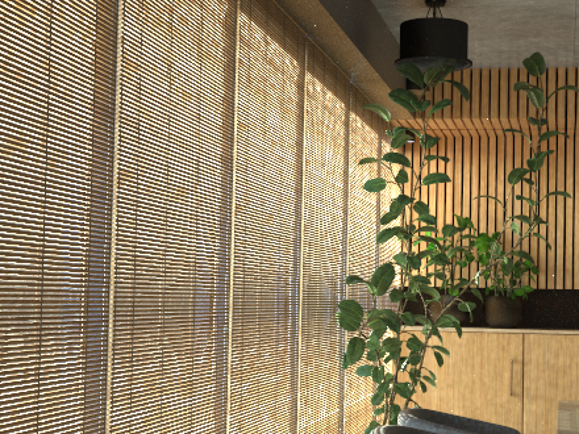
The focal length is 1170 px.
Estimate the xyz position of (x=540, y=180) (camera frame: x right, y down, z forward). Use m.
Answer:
(2.39, -0.35, 11.00)

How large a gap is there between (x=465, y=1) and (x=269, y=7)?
209 cm

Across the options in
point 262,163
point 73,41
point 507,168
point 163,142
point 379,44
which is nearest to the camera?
point 73,41

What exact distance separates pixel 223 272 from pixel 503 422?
218 inches

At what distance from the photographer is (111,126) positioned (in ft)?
13.2

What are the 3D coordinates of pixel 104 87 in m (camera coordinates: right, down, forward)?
(-0.62, -0.43, 3.96)

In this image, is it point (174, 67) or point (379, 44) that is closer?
point (174, 67)

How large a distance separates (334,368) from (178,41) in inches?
147

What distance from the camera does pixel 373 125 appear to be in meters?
9.36

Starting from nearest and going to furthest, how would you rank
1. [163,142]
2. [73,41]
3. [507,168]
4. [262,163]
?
1. [73,41]
2. [163,142]
3. [262,163]
4. [507,168]

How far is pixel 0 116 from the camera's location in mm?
3247

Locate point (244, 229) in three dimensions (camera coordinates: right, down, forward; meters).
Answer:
(-0.22, 0.06, 5.65)

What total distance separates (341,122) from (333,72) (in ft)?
1.38

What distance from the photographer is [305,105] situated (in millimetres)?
6960

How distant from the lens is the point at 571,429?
5331mm

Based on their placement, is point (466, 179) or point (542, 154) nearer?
point (542, 154)

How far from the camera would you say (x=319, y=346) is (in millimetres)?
7374

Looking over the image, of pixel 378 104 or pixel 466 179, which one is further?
pixel 466 179

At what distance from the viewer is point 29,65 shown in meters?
3.44

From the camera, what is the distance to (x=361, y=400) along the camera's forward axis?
8911 millimetres

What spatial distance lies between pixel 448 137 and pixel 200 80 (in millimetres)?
6358

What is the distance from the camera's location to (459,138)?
36.1 feet

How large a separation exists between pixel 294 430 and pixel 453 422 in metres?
0.97
